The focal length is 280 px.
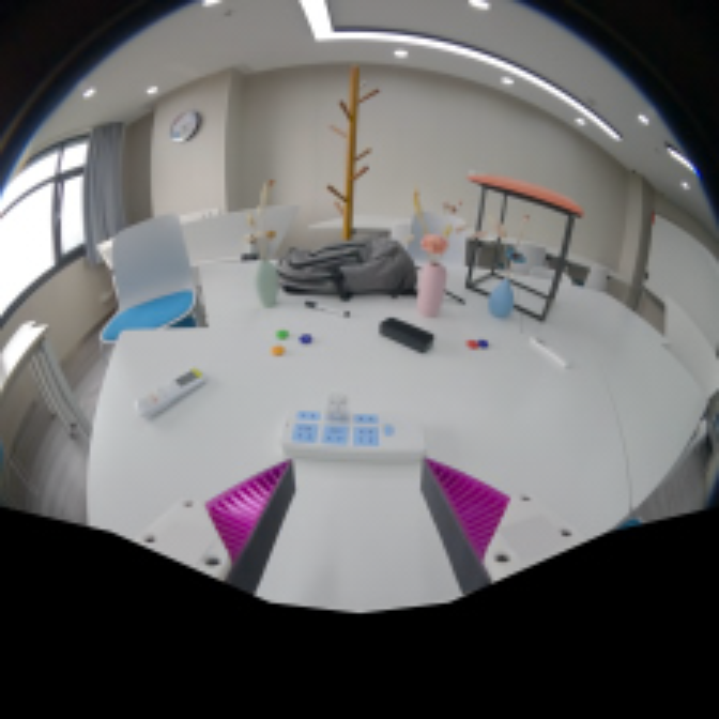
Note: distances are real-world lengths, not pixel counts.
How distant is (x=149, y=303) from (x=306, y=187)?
6.749ft

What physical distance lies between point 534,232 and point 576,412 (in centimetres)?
314.7

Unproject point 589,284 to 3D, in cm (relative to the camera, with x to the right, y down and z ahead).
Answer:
(279.5, -90.8, 244.9)

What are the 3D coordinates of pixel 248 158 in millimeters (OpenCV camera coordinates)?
(-1125, -2020, 2125)

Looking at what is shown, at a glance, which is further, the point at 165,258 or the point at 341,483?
the point at 165,258

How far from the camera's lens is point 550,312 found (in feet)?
3.094

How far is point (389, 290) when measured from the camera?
3.008 feet

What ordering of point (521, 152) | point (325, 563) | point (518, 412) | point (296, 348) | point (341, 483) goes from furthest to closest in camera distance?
point (521, 152), point (296, 348), point (518, 412), point (341, 483), point (325, 563)

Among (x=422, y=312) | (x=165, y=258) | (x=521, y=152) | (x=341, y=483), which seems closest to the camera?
(x=341, y=483)

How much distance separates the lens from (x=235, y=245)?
1554 mm

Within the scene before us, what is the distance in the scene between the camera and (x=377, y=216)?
255.7 centimetres

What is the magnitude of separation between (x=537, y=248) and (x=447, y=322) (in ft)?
7.242

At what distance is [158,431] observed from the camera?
0.396 metres

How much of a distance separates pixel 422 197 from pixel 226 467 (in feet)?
9.567

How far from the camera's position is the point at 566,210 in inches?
24.03

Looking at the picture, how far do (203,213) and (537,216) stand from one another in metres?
3.453

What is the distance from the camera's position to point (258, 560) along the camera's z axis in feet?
0.268

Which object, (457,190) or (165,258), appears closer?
(165,258)

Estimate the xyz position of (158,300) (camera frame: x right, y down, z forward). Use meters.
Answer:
(-0.898, -0.261, 0.995)

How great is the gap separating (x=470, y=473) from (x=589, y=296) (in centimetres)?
163.7

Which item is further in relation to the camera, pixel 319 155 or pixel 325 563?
pixel 319 155

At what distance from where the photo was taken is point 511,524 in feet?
0.254

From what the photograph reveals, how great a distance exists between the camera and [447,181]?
7.768 ft
